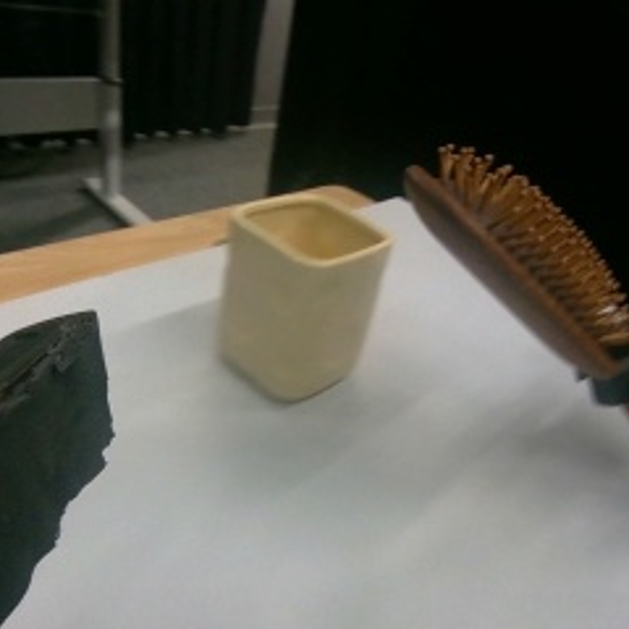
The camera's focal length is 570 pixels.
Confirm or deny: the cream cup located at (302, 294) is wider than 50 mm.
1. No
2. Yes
2. Yes
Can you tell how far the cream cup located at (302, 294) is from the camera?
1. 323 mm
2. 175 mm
1. 323 mm
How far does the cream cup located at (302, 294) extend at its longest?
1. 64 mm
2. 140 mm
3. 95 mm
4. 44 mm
2. 140 mm
